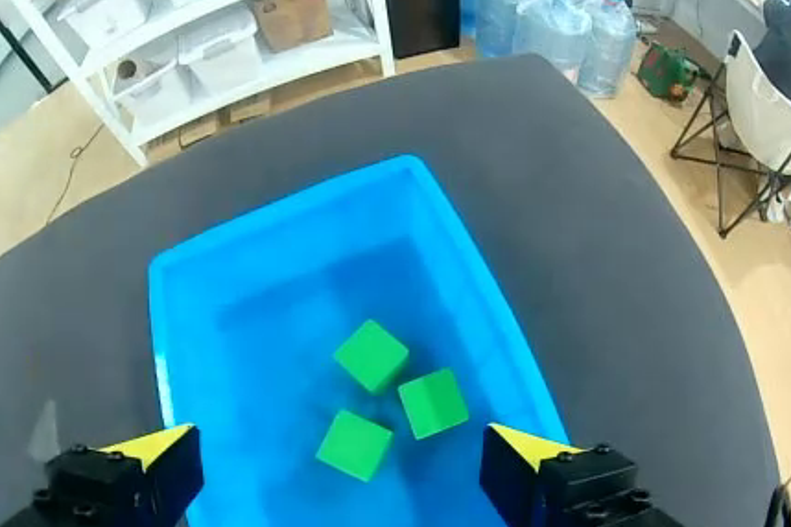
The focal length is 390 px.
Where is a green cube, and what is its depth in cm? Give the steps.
Pixel: (436, 408)
Opposite edges: (405, 414), (459, 394)
Apparent size = sqrt((459 - 405)^2 + (414 - 394)^2) = 58 px
Real size ≈ 2.9 cm
Distance from the camera = focal length * real size / apparent size = 390 * 2.9 / 58 = 19.5 cm
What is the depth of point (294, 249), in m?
0.236
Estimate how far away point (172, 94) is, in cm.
121.0
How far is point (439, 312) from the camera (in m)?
0.239
